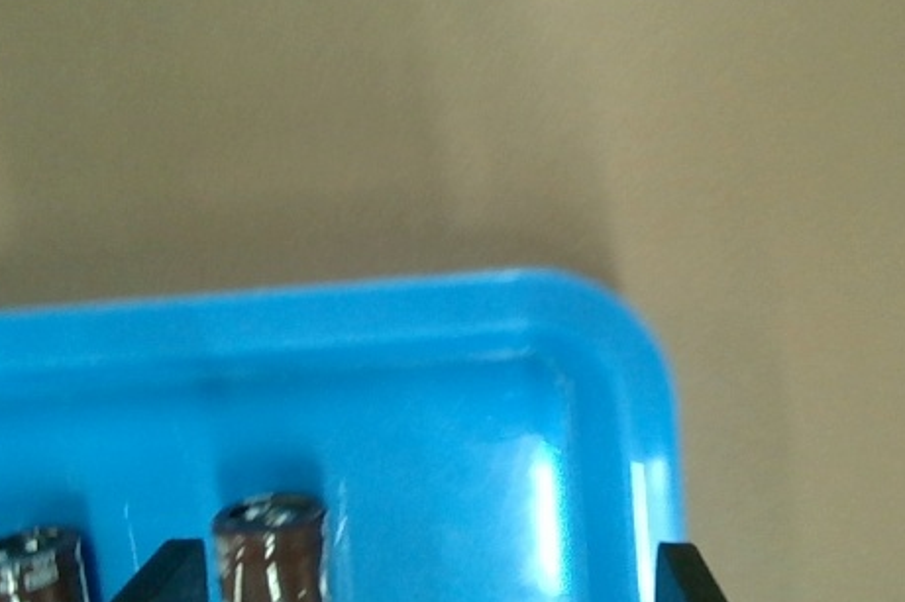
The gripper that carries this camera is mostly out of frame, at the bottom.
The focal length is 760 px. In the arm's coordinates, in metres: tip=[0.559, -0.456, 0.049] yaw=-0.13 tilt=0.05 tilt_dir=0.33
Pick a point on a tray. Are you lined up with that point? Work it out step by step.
Tray: at (479, 420)
Where the gripper would land: (435, 503)
Offset right in the image: about 0.013 m
Offset up in the image: about 0.024 m
Image right, in the arm's axes = (cos(yaw), sin(yaw)) = (cos(-0.13), sin(-0.13)) = (0.992, -0.130)
Image up, in the arm's axes = (-sin(yaw), cos(yaw)) = (0.130, 0.992)
Move = offset right * image right + offset up * image up = 0.013 * (0.992, -0.130) + 0.024 * (0.130, 0.992) = (0.016, 0.022) m
Goal = tip + move = (0.559, -0.456) + (0.016, 0.022) = (0.575, -0.434) m
Length of the move = sqrt(0.016^2 + 0.022^2) = 0.027 m
Lined up (within 0.02 m)? 0.027 >= 0.02, so no
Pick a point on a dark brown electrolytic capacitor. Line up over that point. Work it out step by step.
Dark brown electrolytic capacitor: at (269, 538)
Where the gripper would land: (435, 503)
Offset right in the image: about -0.038 m
Offset up in the image: about 0.005 m (measured parallel to the ground, though from here the point appears below the landing spot)
Image right, in the arm's axes = (cos(yaw), sin(yaw)) = (cos(-0.13), sin(-0.13)) = (0.992, -0.130)
Image up, in the arm's axes = (-sin(yaw), cos(yaw)) = (0.130, 0.992)
Move = offset right * image right + offset up * image up = -0.038 * (0.992, -0.130) + 0.005 * (0.130, 0.992) = (-0.037, 0.010) m
Goal = tip + move = (0.559, -0.456) + (-0.037, 0.010) = (0.522, -0.446) m
Length of the move = sqrt((-0.037)^2 + 0.010^2) = 0.038 m
Lined up before moving (within 0.02 m)? 0.038 >= 0.02, so no
